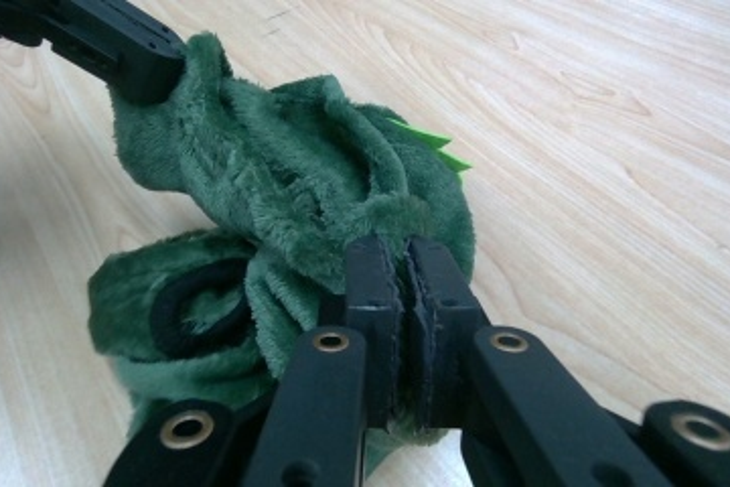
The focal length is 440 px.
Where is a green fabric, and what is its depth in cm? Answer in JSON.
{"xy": [299, 165], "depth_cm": 14.5}
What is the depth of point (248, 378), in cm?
13.5
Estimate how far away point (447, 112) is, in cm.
27.6
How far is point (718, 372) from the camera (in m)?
0.17
